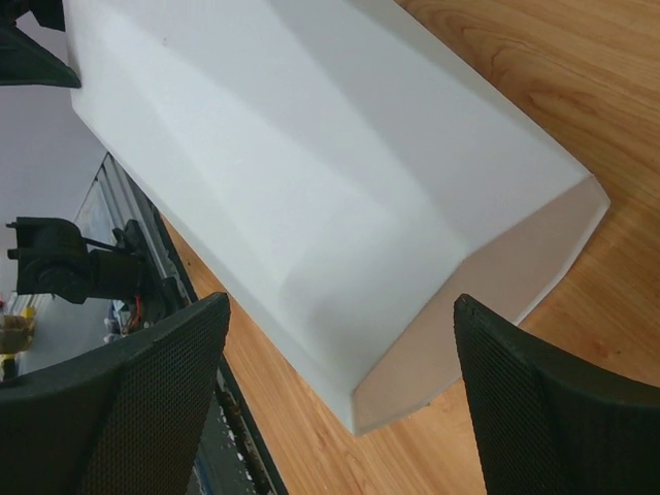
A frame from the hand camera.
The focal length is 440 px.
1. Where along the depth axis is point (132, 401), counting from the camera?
9.0cm.
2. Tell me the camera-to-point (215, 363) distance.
13.8cm.
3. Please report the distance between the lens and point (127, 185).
72.0cm.
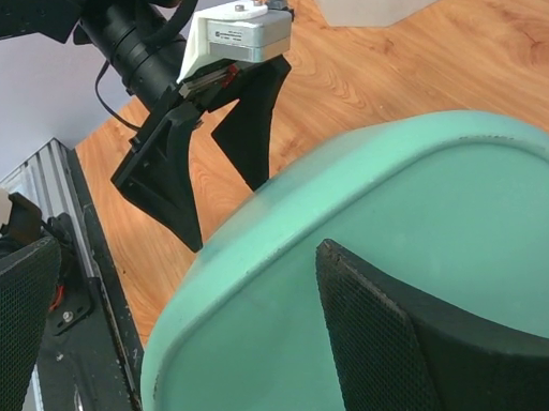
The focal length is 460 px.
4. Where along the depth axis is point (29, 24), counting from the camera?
29.9cm.
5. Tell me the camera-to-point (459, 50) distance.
56.4cm.
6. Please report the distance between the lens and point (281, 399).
16.5cm.
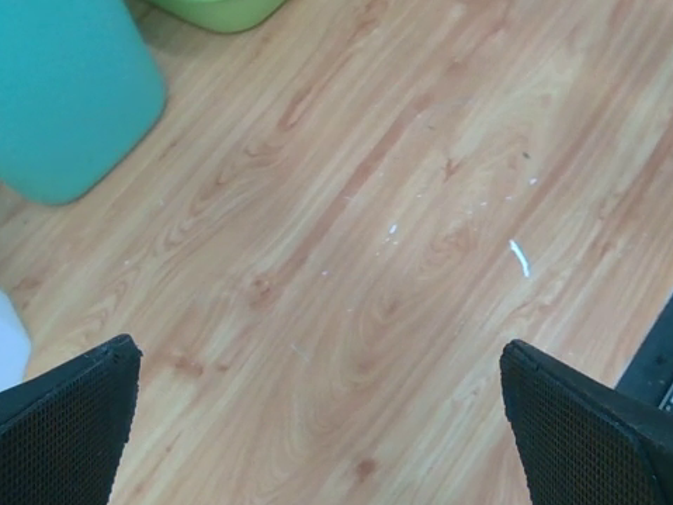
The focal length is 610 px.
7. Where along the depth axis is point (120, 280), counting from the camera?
54.2cm.
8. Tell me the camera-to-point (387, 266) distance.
51.2cm.
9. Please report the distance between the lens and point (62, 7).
44.0cm.
